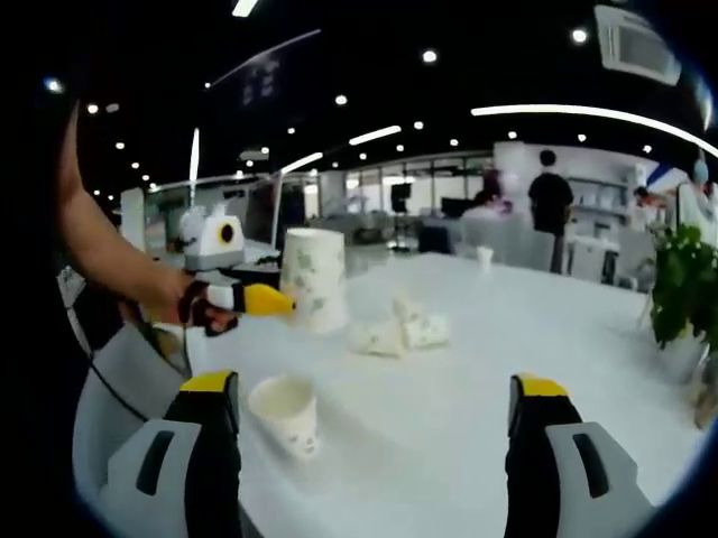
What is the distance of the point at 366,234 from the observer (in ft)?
17.726

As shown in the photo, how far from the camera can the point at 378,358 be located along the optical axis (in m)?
0.423

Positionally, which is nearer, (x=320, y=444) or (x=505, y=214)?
(x=320, y=444)

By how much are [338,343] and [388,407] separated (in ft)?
0.661

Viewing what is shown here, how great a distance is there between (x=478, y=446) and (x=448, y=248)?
434.3cm

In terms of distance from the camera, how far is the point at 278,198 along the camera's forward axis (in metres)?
0.620

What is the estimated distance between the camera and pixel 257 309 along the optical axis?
0.192 m

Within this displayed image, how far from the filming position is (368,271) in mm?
986

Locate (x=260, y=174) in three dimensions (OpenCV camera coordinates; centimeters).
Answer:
(-282.4, -247.8, 522.4)

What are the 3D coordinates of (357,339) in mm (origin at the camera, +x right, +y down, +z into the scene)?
(-27, 124, 425)

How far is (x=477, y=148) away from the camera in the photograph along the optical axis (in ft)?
14.445

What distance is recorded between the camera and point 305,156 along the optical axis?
527.1 cm

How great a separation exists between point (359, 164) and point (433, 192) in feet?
6.449

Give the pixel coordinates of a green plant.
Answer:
(679,286)

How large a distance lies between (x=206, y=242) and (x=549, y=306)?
801mm

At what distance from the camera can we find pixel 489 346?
423 millimetres

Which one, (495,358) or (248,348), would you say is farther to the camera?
(248,348)

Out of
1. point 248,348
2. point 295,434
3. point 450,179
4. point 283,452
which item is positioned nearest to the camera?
point 295,434
